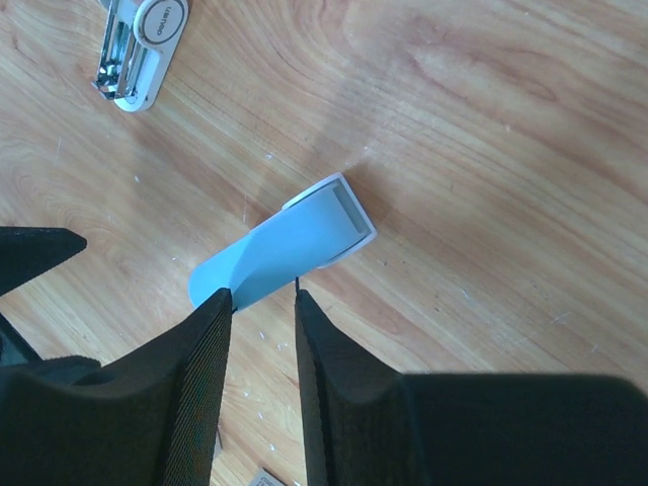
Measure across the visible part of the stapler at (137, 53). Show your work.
Physical size ≈ 3.1 cm
Edges: (101, 50), (172, 57)
Apparent size = √((172 − 101)² + (57 − 50)²) = 71 px
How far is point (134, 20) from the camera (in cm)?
16.6
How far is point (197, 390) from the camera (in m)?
0.09
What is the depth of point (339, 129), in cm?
16.3
